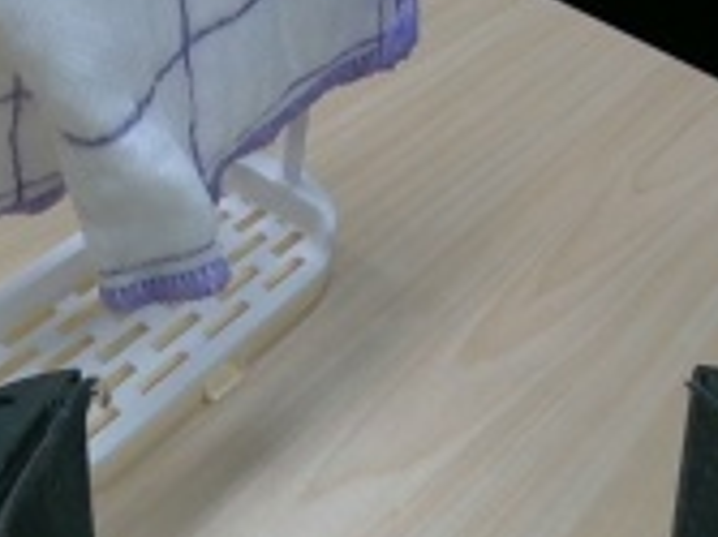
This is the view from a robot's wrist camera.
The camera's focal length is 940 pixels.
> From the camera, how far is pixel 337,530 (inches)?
approximately 10.9 inches
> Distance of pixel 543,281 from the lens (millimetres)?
approximately 377 millimetres
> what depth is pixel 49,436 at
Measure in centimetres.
approximately 8.6 centimetres
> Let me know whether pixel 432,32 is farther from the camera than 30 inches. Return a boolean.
false
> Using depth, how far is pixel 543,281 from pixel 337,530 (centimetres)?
approximately 14.7 centimetres
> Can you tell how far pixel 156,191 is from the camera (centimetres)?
approximately 18.3 centimetres
